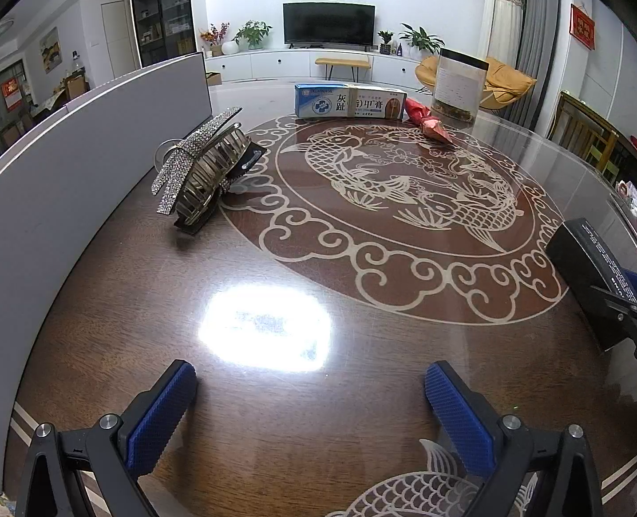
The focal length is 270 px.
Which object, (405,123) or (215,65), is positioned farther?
(215,65)

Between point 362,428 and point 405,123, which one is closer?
point 362,428

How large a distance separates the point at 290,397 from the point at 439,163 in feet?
0.817

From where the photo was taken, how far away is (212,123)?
0.514 ft

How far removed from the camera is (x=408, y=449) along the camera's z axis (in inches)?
3.47

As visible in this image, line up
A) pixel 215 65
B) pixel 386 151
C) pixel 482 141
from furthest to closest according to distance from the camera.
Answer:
1. pixel 215 65
2. pixel 482 141
3. pixel 386 151

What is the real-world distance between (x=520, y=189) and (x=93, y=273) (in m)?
0.401

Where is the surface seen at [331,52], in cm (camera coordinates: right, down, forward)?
(14.6, -203.8, 211.9)

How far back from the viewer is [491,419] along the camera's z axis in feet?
0.200

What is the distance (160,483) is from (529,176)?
1.446 feet

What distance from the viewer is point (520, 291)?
0.470 ft

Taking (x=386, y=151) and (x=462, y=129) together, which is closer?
(x=386, y=151)

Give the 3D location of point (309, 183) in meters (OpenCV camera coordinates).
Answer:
(-0.007, -0.058, 0.206)

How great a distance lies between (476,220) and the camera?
0.617 feet

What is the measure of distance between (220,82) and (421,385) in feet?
10.352

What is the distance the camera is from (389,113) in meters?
0.315

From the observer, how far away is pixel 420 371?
112mm

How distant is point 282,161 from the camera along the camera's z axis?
23.1 cm

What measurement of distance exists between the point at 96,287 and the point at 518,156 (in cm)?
50.6

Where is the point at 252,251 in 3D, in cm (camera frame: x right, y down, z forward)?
(-3.9, -0.5, 15.8)

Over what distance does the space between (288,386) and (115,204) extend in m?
0.214

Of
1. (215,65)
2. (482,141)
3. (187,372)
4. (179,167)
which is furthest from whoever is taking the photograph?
(215,65)

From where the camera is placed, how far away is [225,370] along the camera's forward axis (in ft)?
0.361
